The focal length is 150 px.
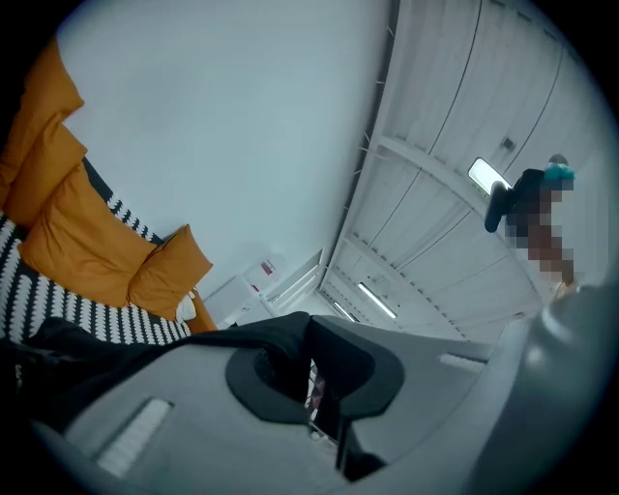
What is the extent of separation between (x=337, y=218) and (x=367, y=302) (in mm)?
3142

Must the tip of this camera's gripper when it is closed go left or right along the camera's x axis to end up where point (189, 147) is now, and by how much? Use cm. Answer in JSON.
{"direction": "left", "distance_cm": 62.8}

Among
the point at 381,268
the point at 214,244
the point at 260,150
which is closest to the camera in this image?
the point at 260,150

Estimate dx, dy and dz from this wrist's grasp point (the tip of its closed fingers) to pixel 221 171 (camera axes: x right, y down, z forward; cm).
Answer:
(-55.6, -49.8, 66.3)

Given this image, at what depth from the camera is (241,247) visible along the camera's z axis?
1.361 meters

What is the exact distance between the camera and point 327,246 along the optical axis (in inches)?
136.57

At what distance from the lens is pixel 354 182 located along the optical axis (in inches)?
88.63

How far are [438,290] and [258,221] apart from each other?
3152mm

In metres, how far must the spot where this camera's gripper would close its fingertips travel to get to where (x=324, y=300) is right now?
6.519

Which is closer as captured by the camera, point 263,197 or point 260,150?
point 260,150

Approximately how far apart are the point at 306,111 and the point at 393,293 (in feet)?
12.506

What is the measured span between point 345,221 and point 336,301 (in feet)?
14.056

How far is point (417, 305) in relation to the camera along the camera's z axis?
270.8 centimetres

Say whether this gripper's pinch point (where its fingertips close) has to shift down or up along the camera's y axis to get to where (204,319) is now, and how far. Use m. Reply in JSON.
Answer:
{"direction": "down", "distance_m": 0.504}

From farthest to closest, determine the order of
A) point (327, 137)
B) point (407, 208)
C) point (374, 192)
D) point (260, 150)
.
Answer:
point (374, 192) → point (407, 208) → point (327, 137) → point (260, 150)

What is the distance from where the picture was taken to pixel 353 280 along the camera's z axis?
435.6 cm

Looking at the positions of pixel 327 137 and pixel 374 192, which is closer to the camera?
pixel 327 137

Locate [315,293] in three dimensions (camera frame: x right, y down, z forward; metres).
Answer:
(0.267, 2.215, 6.262)

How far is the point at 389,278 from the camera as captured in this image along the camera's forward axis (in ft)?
9.164

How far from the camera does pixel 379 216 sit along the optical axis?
2.379 meters

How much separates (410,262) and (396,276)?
493mm

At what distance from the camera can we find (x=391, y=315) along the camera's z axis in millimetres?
3161

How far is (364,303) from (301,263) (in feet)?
9.764

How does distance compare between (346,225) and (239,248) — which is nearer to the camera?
(239,248)

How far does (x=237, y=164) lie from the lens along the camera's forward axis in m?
0.826

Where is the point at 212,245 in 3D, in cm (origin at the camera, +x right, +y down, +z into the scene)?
(-79.6, 1.4, 107.0)

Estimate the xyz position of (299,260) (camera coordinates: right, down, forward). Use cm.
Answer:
(-19.8, 32.9, 277.6)
